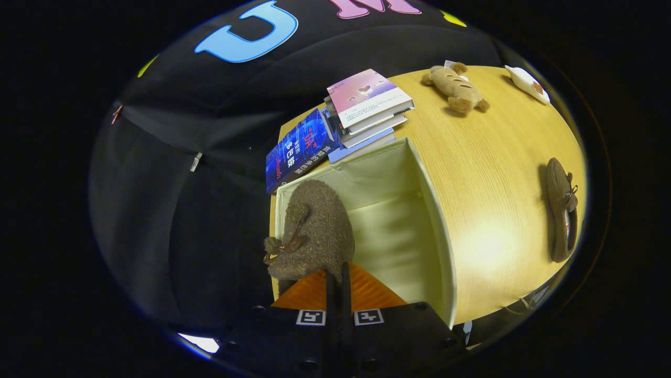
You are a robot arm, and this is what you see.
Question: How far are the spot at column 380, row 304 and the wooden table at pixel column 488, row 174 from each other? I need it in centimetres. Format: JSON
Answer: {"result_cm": 33.7}

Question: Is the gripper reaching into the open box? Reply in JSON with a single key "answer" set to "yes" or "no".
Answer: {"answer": "yes"}

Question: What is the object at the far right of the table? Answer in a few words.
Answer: a brown shoe

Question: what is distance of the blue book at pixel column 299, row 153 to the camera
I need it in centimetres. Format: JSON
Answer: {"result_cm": 42.9}

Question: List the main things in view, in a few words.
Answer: shoes, books, plush toy, open box, table, gripper

